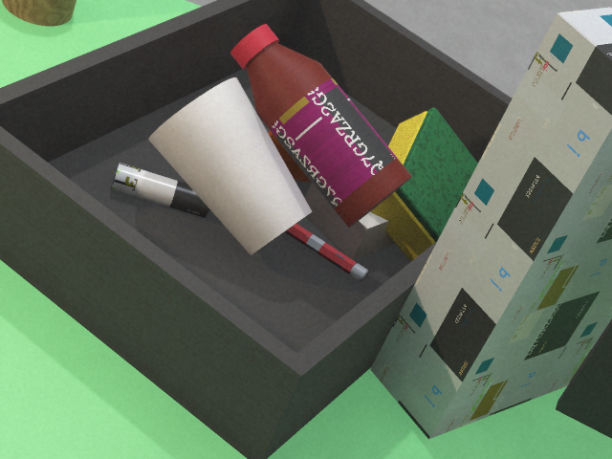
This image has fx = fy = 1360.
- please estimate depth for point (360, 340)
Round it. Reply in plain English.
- Maybe 78 cm.
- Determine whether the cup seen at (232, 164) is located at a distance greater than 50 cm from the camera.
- Yes.
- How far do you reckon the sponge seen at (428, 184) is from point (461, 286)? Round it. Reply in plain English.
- My estimate is 16 cm.
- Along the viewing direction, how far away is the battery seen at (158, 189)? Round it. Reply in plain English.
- It's about 89 cm away.
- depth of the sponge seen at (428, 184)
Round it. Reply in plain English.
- The camera is 93 cm from the sponge seen at (428, 184).
